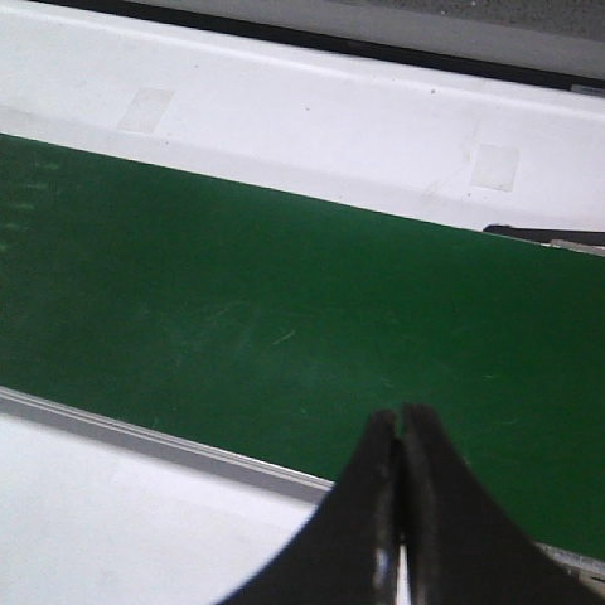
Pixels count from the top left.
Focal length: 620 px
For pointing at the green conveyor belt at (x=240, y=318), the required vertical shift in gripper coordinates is down.
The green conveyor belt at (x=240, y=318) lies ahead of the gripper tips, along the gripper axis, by 0.194 m.
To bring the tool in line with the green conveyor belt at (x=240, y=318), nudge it left.
